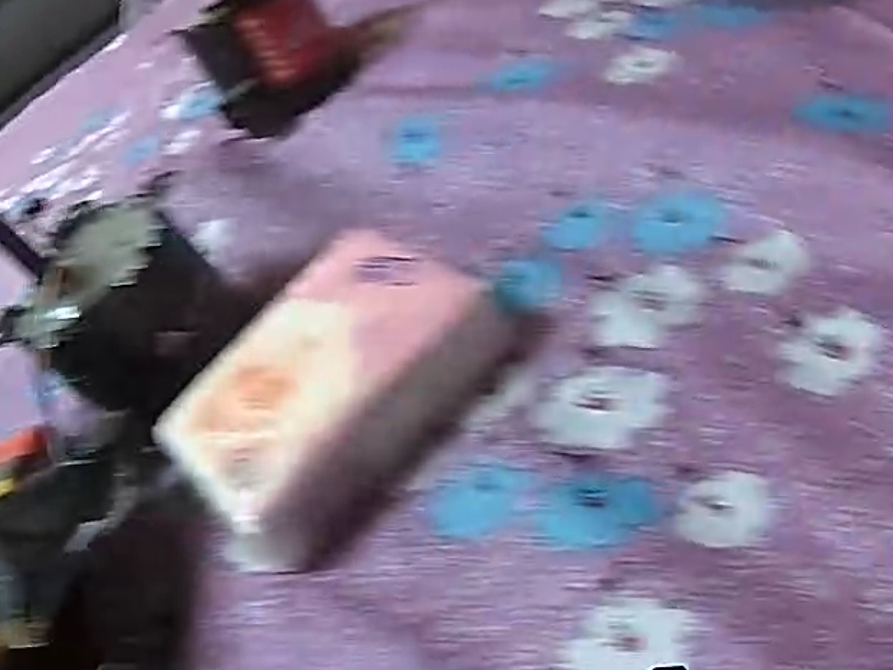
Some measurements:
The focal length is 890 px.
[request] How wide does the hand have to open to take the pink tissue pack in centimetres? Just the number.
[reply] 7.5
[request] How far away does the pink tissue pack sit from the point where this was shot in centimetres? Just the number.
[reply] 19.0
